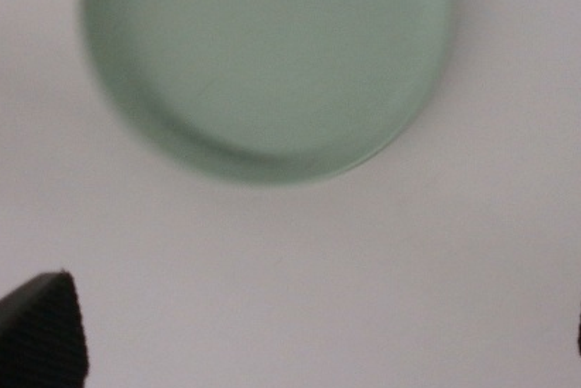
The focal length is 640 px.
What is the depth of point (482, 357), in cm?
29.4
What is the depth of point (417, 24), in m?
0.315
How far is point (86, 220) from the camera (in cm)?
32.6
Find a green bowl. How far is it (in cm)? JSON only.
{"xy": [265, 33], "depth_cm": 32.4}
